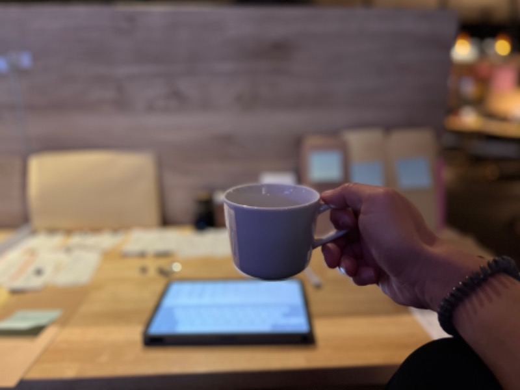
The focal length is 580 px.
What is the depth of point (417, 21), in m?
1.286
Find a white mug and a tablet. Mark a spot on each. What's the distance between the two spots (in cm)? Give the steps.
White mug: pixel (273, 228), depth: about 59.1 cm
Tablet: pixel (231, 312), depth: about 87.5 cm
Gap across the image: about 15.4 cm
Depth gap = 87.5 - 59.1 = 28.4 cm
Distance = sqrt(gap across the image^2 + depth gap^2) = sqrt(15.4^2 + 28.4^2) = 32.3 cm
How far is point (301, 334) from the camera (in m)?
0.835
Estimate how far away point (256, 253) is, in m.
0.602
